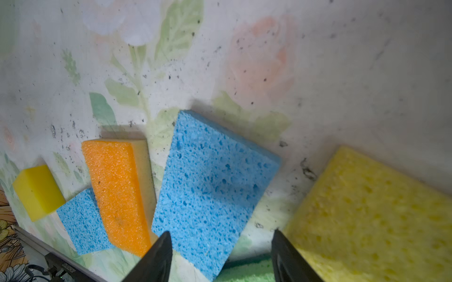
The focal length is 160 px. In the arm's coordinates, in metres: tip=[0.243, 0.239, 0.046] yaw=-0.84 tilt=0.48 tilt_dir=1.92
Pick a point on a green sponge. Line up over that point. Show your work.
Green sponge: at (258, 271)
Going straight down, the gripper lands at: (232, 216)
Gap right in the image ~ 0.021 m
Gap up in the image ~ -0.036 m
Image right, in the arm's axes = (cos(yaw), sin(yaw)) = (cos(-0.84), sin(-0.84)) = (0.667, -0.745)
Image up, in the arm's axes = (-sin(yaw), cos(yaw)) = (0.745, 0.667)
Move = gap right * image right + gap up * image up = 0.021 * (0.667, -0.745) + (-0.036) * (0.745, 0.667) = (-0.013, -0.040) m
New position = tip + move = (0.243, 0.239) + (-0.013, -0.040) = (0.230, 0.199) m
Length of the move = sqrt((-0.013)**2 + (-0.040)**2) = 0.042 m
Lined up before the move (within 0.02 m)? 0.042 >= 0.02, so no
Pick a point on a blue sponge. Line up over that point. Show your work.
Blue sponge: at (220, 171)
Going straight down, the gripper lands at: (232, 216)
Gap right in the image ~ -0.009 m
Gap up in the image ~ 0.030 m
Image right, in the arm's axes = (cos(yaw), sin(yaw)) = (cos(-0.84), sin(-0.84)) = (0.667, -0.745)
Image up, in the arm's axes = (-sin(yaw), cos(yaw)) = (0.745, 0.667)
Move = gap right * image right + gap up * image up = -0.009 * (0.667, -0.745) + 0.030 * (0.745, 0.667) = (0.016, 0.027) m
New position = tip + move = (0.243, 0.239) + (0.016, 0.027) = (0.259, 0.266) m
Length of the move = sqrt(0.016**2 + 0.027**2) = 0.031 m
Lined up before the move (within 0.02 m)? 0.031 >= 0.02, so no
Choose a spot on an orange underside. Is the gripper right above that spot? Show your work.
Orange underside: at (109, 157)
Going straight down, the gripper lands at: (232, 216)
Gap right in the image ~ -0.118 m
Gap up in the image ~ 0.027 m
Image right, in the arm's axes = (cos(yaw), sin(yaw)) = (cos(-0.84), sin(-0.84)) = (0.667, -0.745)
Image up, in the arm's axes = (-sin(yaw), cos(yaw)) = (0.745, 0.667)
Move = gap right * image right + gap up * image up = -0.118 * (0.667, -0.745) + 0.027 * (0.745, 0.667) = (-0.059, 0.106) m
New position = tip + move = (0.243, 0.239) + (-0.059, 0.106) = (0.184, 0.345) m
Length of the move = sqrt((-0.059)**2 + 0.106**2) = 0.121 m
Lined up (within 0.02 m)? 0.121 >= 0.02, so no
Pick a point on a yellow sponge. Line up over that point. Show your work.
Yellow sponge: at (369, 228)
Going straight down, the gripper lands at: (232, 216)
Gap right in the image ~ 0.072 m
Gap up in the image ~ 0.019 m (measured in the arm's xy plane; from this camera angle, the point appears below the landing spot)
Image right, in the arm's axes = (cos(yaw), sin(yaw)) = (cos(-0.84), sin(-0.84)) = (0.667, -0.745)
Image up, in the arm's axes = (-sin(yaw), cos(yaw)) = (0.745, 0.667)
Move = gap right * image right + gap up * image up = 0.072 * (0.667, -0.745) + 0.019 * (0.745, 0.667) = (0.062, -0.041) m
New position = tip + move = (0.243, 0.239) + (0.062, -0.041) = (0.305, 0.198) m
Length of the move = sqrt(0.062**2 + (-0.041)**2) = 0.074 m
Lined up before the move (within 0.02 m)? 0.074 >= 0.02, so no
